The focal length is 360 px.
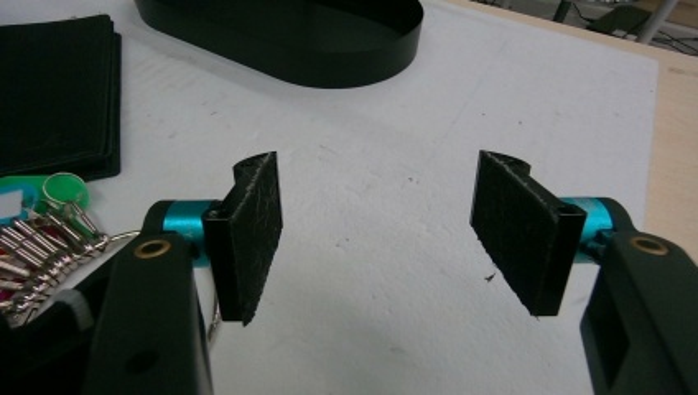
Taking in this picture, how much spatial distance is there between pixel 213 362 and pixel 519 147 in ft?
0.704

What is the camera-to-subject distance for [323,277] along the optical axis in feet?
0.559

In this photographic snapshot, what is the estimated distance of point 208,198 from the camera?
7.91 inches

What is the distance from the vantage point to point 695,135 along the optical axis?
9.75 inches

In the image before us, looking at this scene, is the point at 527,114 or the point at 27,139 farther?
the point at 527,114

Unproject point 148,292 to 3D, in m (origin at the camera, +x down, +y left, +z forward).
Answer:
(0.016, 0.034, 0.060)

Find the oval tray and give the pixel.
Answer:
(330,50)

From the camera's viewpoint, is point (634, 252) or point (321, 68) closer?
point (634, 252)

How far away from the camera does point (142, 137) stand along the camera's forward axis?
0.762ft

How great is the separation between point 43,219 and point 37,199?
0.050ft

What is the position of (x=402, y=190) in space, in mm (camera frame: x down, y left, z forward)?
(-4, -31, 208)

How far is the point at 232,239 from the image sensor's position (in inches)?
2.94

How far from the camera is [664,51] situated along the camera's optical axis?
0.329 meters

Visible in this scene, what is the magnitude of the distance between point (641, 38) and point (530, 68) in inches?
63.13

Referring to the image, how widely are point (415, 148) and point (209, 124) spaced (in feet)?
0.457

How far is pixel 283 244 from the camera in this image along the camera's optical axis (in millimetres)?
182

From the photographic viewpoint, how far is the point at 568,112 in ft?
0.854

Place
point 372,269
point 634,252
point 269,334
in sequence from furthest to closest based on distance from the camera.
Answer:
1. point 372,269
2. point 269,334
3. point 634,252
